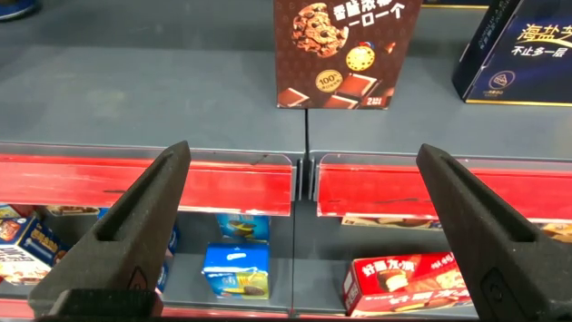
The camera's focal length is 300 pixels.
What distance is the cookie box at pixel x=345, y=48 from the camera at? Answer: 21.1 cm.
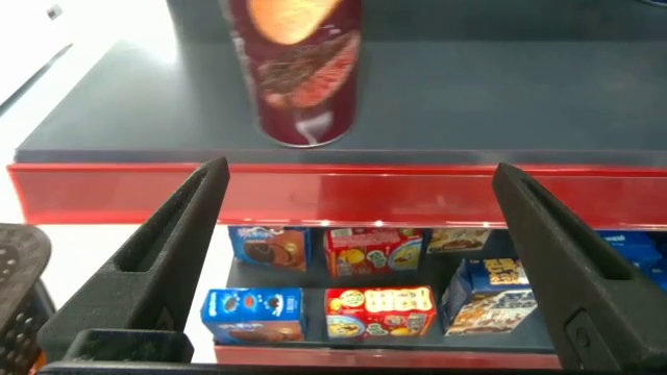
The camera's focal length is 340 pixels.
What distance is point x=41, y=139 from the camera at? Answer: 19.1 cm.
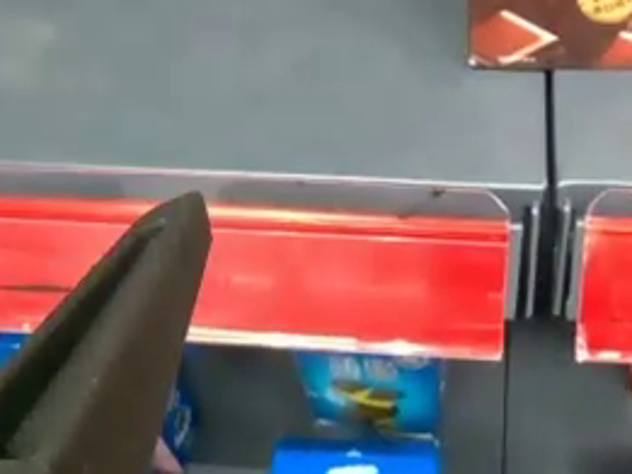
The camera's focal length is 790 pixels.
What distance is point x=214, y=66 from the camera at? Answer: 25.7 cm.
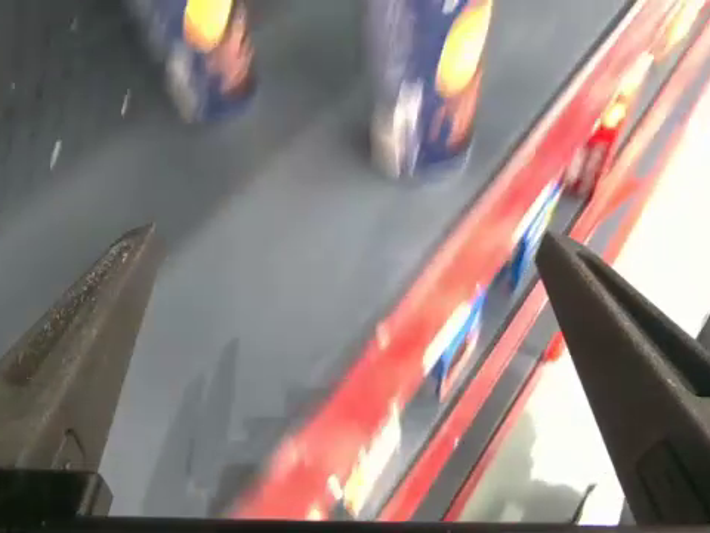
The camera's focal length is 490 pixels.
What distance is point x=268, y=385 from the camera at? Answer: 19.4 cm.
